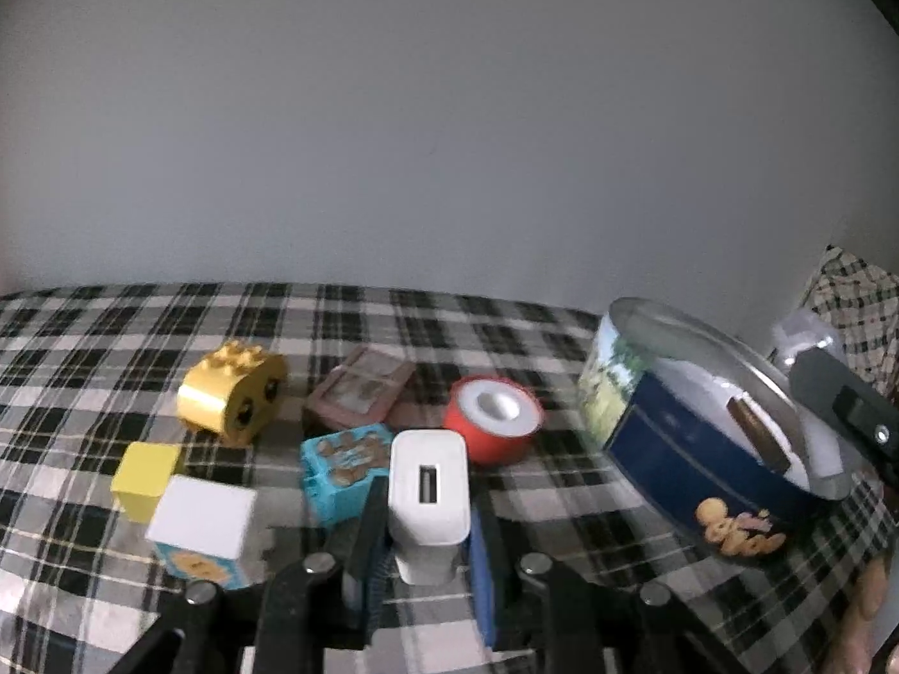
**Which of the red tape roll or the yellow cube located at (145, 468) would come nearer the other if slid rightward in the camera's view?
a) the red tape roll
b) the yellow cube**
b)

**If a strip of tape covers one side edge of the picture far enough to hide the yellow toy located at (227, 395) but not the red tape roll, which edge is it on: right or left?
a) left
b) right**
a)

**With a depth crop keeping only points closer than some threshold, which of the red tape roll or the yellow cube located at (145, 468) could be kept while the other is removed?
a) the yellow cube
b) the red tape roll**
a)

